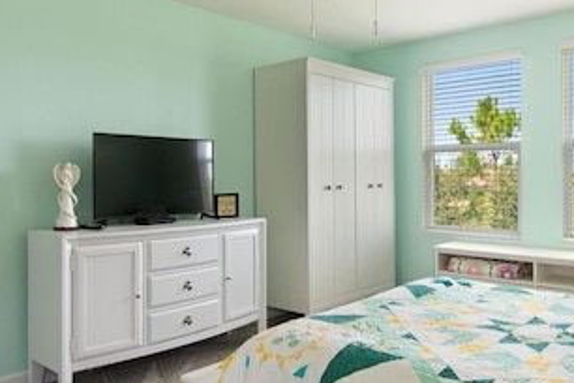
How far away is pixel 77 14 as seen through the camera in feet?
10.5

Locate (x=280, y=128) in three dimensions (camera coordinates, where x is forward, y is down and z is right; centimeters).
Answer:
(416, -51, -5)

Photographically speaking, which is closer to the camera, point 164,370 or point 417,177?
point 164,370

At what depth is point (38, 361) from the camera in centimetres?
296

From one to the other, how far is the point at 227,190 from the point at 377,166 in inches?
54.8

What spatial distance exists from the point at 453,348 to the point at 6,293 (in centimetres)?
244

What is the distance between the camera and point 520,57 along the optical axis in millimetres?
4087

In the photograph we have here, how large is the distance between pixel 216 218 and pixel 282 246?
0.74 meters

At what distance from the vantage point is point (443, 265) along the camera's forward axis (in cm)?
429

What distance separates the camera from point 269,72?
4.21 meters

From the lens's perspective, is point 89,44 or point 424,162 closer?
point 89,44

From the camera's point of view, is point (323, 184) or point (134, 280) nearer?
point (134, 280)

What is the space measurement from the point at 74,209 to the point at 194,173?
0.81 meters

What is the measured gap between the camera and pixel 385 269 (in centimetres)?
477

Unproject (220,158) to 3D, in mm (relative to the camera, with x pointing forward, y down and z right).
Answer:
(4080, -261, -510)

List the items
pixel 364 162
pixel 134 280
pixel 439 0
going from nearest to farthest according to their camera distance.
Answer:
pixel 134 280 < pixel 439 0 < pixel 364 162

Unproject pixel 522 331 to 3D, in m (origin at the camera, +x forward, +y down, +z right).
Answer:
(1.90, 0.51, 0.87)

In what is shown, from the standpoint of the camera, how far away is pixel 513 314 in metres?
2.12

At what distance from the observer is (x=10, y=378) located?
9.84 ft

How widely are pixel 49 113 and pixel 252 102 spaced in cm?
165

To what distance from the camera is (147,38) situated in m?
3.56

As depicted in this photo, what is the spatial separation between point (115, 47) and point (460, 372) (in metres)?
2.87

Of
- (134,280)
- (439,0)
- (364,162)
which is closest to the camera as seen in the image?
(134,280)
